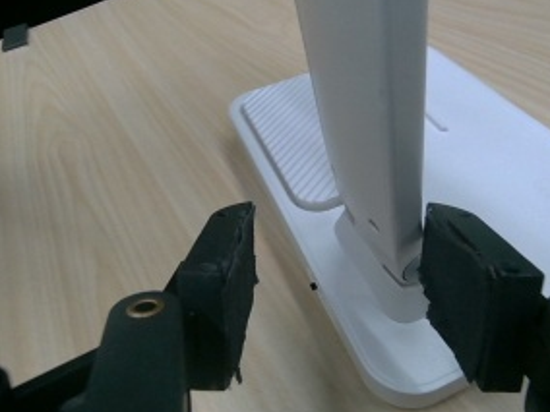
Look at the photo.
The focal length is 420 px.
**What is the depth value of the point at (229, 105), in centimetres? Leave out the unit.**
25.4

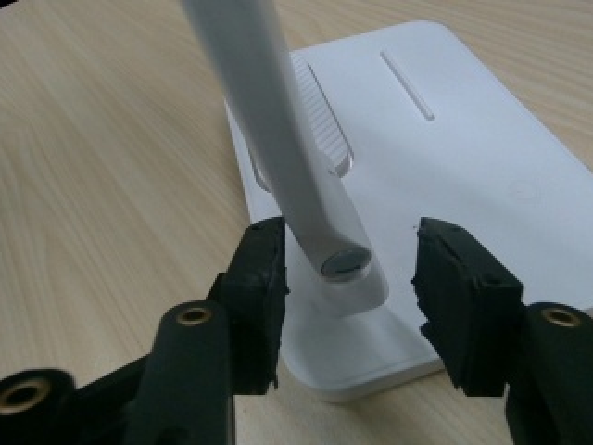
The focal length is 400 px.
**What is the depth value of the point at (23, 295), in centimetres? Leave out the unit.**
17.5

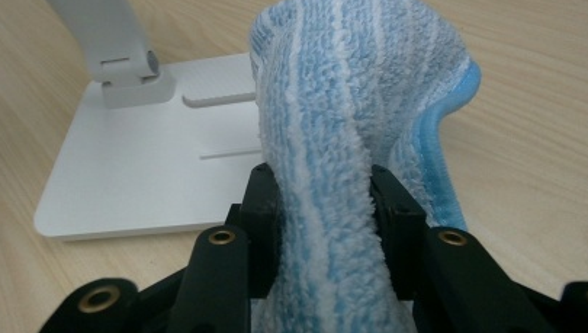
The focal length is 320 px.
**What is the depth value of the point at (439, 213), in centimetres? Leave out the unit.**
9.7

